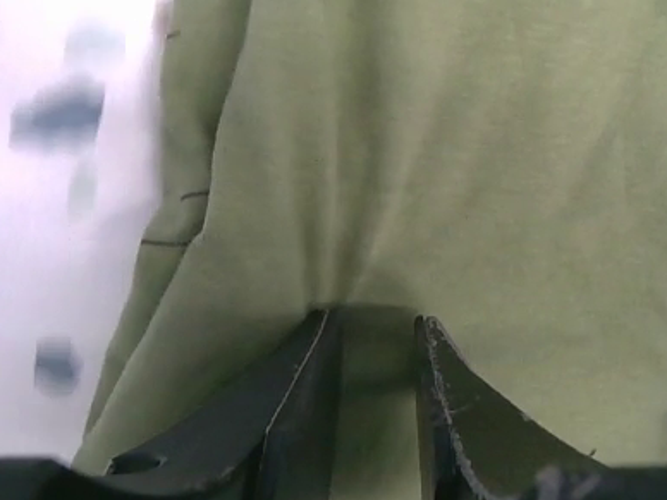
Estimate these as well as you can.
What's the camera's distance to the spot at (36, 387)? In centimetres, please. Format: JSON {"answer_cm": 13.9}
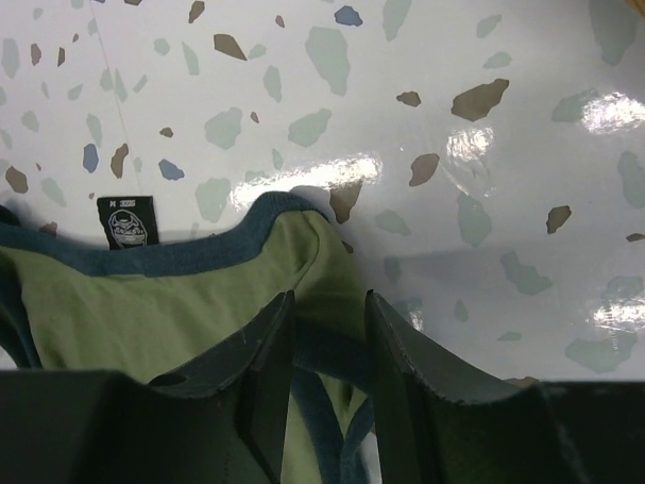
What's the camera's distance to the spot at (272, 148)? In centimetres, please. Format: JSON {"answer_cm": 17.9}
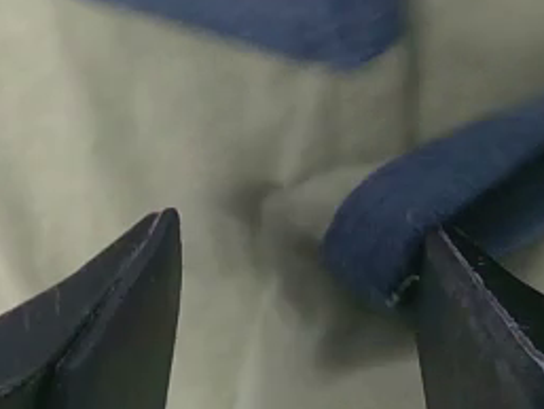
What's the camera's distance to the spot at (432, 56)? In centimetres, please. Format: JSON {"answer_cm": 14.3}
